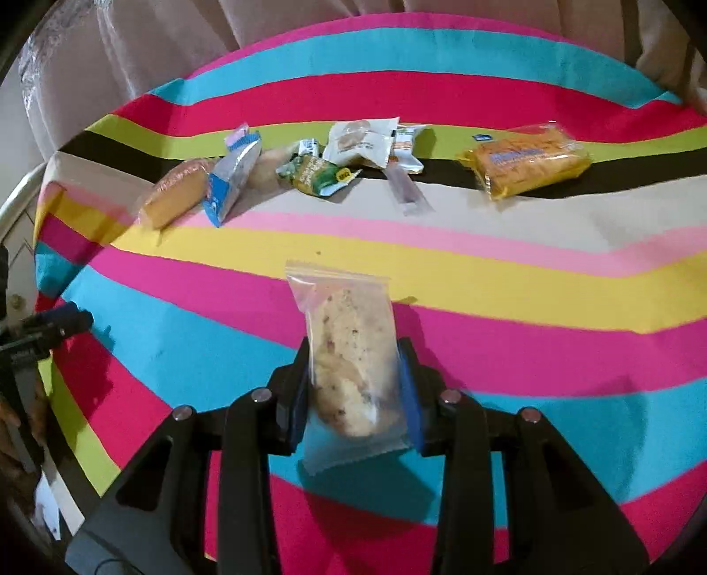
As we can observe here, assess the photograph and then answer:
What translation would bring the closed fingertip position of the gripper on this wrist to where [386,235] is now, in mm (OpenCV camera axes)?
(20, -65, 54)

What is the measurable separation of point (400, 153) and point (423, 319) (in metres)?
0.161

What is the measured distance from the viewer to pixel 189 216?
254 millimetres

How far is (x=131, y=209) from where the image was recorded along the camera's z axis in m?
0.295

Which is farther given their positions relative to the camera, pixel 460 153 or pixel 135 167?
pixel 135 167

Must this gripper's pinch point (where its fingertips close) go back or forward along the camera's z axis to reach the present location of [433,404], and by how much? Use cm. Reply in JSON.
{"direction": "back", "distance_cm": 5.3}

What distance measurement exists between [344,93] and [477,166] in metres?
0.178

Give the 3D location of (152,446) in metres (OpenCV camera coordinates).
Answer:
(-0.058, 0.049, 0.050)

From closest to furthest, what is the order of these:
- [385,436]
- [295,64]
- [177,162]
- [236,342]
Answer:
[385,436] → [236,342] → [295,64] → [177,162]

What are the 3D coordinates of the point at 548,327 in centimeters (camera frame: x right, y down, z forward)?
(10.4, 2.7, 11.9)

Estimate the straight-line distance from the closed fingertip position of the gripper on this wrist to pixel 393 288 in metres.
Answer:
0.043

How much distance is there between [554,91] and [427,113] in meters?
0.153

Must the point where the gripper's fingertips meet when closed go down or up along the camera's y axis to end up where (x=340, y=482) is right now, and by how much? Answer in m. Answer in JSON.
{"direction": "down", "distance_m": 0.052}

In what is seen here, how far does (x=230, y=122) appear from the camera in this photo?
30.7cm

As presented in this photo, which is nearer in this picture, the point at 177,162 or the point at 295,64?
the point at 295,64

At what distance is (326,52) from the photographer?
0.246 metres

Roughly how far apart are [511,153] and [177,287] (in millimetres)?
289

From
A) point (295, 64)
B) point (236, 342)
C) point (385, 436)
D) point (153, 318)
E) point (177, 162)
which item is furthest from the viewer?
point (177, 162)

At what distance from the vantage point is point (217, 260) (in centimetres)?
19.4

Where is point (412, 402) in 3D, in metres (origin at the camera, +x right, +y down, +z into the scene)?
(0.019, 0.042, 0.081)

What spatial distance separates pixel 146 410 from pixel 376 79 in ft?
1.184

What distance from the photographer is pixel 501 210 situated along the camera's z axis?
0.184 m

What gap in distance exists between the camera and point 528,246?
0.157 m

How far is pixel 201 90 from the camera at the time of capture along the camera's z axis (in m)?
0.312

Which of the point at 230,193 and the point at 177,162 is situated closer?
the point at 230,193

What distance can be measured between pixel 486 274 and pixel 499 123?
0.182m

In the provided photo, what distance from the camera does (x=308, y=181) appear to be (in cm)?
22.9
